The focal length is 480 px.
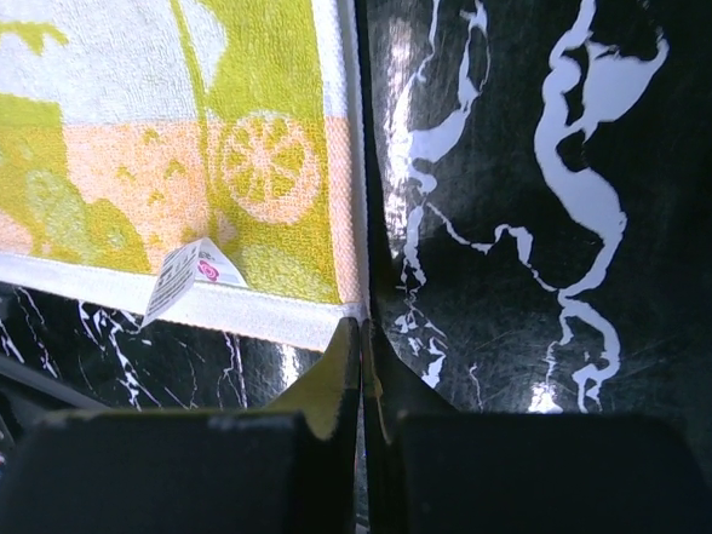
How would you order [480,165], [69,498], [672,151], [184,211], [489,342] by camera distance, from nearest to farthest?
[69,498] < [672,151] < [480,165] < [489,342] < [184,211]

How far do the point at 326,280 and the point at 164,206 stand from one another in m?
0.070

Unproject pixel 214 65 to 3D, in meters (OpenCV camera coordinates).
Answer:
(-0.042, -0.060, 0.143)

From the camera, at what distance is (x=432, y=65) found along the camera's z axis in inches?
4.73

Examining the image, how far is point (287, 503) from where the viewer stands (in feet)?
0.112

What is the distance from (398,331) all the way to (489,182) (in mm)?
62

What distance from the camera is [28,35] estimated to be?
0.564 ft

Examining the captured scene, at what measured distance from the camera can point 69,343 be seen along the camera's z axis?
0.279 m

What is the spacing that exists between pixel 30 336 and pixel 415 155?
285 mm

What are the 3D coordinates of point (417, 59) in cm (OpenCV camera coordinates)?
(1.6, -5.3, 12.1)

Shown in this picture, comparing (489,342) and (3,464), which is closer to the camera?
(489,342)

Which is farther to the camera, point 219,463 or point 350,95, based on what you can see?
point 350,95

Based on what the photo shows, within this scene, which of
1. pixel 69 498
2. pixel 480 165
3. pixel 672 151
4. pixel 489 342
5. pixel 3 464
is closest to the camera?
pixel 69 498

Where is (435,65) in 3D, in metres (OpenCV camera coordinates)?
(0.020, -0.051, 0.120)

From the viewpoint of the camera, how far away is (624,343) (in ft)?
0.424

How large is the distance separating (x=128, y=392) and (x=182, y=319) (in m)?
0.112

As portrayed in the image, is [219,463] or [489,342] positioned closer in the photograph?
[219,463]

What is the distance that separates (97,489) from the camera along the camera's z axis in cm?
3.1

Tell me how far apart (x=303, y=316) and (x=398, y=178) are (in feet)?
0.197

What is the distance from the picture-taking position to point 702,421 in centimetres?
12.9

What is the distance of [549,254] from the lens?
0.128 metres

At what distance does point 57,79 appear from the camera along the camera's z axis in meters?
0.176

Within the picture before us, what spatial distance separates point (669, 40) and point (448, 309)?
0.292 feet
